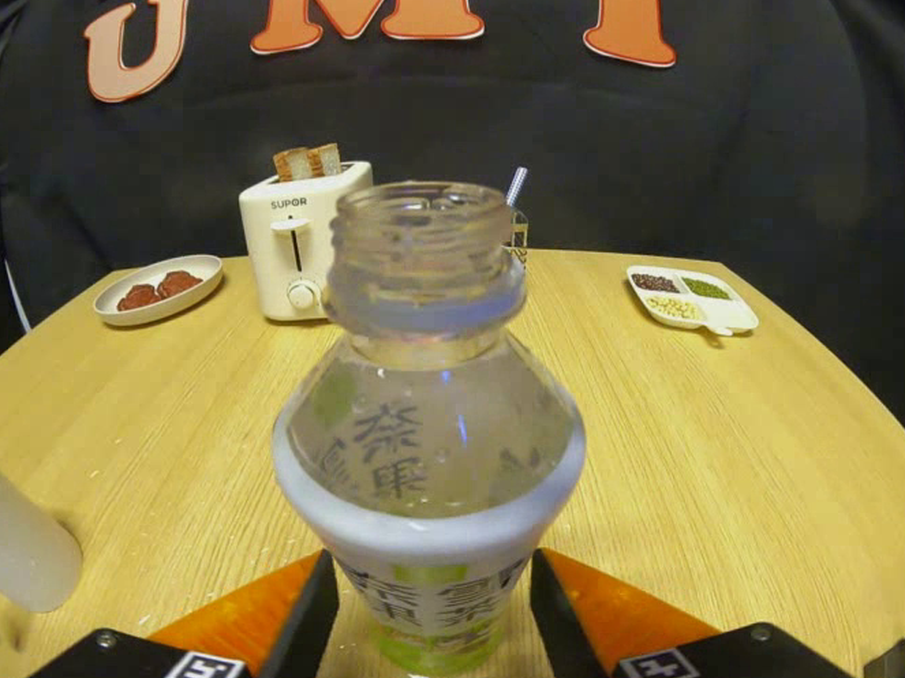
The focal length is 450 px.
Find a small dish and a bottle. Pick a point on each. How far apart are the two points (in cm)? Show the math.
Small dish: at (201, 266), depth ≈ 58.5 cm
Bottle: at (426, 437), depth ≈ 8.0 cm
Offset across the image ≈ 40.3 cm
Depth offset = 58.5 - 8.0 = 50.5 cm
Total distance = √(offset across the image² + depth offset²) = √(40.3² + 50.5²) = 64.6 cm
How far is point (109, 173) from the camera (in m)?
0.611
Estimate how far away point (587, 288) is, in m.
0.510
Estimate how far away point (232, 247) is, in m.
0.704
